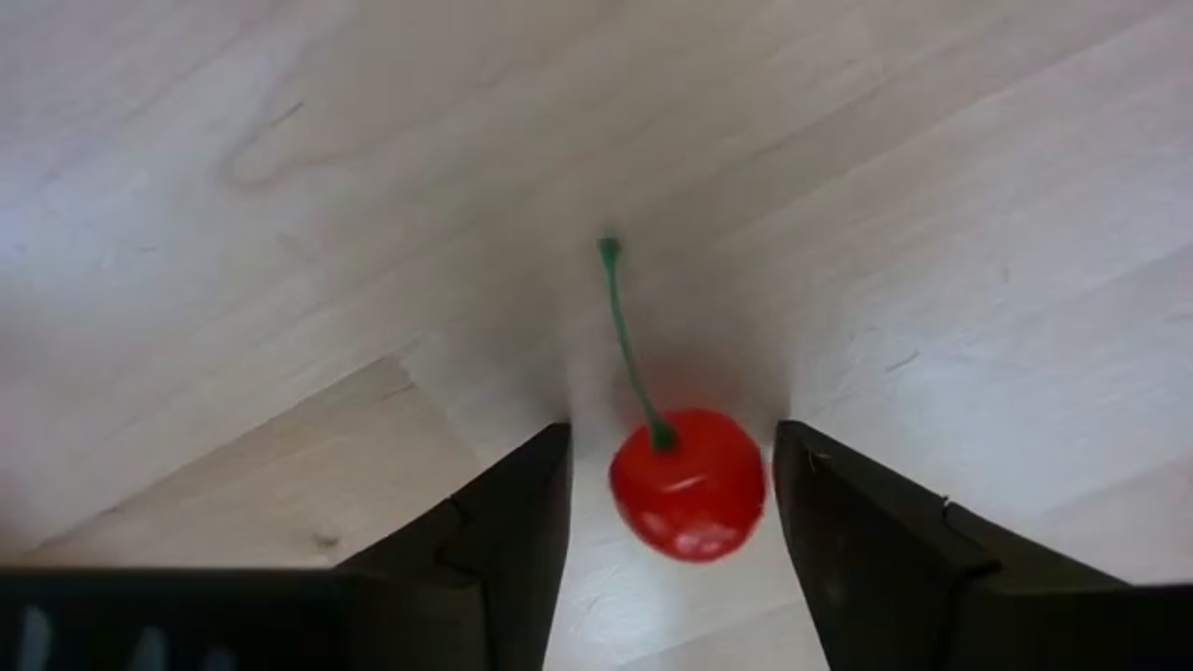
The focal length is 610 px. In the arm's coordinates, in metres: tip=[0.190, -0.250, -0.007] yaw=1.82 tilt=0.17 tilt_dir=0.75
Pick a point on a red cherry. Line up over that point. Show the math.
Red cherry: at (685, 489)
Going straight down, the gripper lands at: (657, 448)
Error right in the picture: about 0.001 m
Error up in the picture: about 0.007 m (measured in the arm's xy plane; from this camera angle, the point appears below the landing spot)
Picture right, in the arm's axes = (cos(yaw), sin(yaw)) = (cos(1.82), sin(1.82)) = (-0.247, 0.969)
Picture up, in the arm's axes = (-sin(yaw), cos(yaw)) = (-0.969, -0.247)
Move = error right * picture right + error up * picture up = 0.001 * (-0.247, 0.969) + 0.007 * (-0.969, -0.247) = (-0.007, -0.001) m
Goal = tip + move = (0.190, -0.250) + (-0.007, -0.001) = (0.183, -0.251) m
Distance to move = sqrt((-0.007)^2 + (-0.001)^2) = 0.007 m
Already lined up (within 0.02 m)? 0.007 < 0.02, so yes
